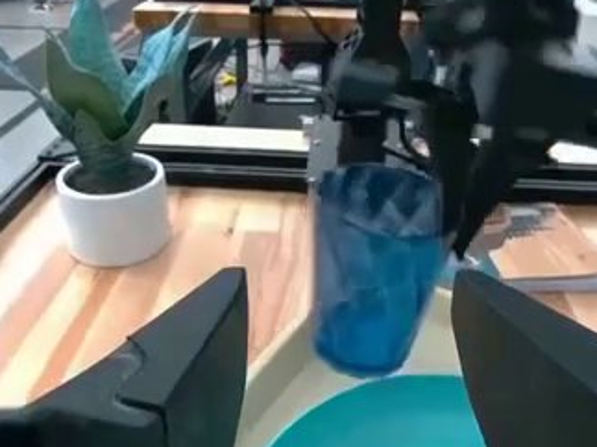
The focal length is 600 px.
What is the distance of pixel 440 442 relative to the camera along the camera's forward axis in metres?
0.374

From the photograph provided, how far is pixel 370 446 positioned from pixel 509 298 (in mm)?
301

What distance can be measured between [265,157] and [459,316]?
2.091 feet

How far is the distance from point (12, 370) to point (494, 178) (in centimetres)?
36.0

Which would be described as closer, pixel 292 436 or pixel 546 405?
pixel 546 405

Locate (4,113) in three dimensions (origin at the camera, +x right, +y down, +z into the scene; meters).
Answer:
(-1.589, -0.597, 3.233)

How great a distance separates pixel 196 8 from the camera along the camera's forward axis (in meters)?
1.647

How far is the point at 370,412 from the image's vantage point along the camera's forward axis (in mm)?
378

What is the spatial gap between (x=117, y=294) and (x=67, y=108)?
0.162 meters

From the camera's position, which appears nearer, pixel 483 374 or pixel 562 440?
pixel 562 440

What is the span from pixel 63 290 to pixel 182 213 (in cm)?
15.7

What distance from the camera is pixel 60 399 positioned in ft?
0.211

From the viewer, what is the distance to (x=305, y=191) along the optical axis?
685 millimetres

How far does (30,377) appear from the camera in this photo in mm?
436

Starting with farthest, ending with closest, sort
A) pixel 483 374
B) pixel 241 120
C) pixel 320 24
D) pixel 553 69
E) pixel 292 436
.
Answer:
1. pixel 241 120
2. pixel 320 24
3. pixel 292 436
4. pixel 553 69
5. pixel 483 374

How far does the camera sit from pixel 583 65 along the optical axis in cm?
29.4

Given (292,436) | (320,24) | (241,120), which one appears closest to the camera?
(292,436)

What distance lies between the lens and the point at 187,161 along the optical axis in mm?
721

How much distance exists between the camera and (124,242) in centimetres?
54.6

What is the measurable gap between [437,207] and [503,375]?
26.1 cm

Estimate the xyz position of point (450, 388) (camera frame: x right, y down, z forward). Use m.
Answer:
(0.098, 0.106, 0.389)

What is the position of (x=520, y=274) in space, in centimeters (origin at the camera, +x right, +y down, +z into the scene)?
(20.1, 4.6, 54.1)

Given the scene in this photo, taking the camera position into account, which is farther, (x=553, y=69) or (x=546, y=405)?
(x=553, y=69)
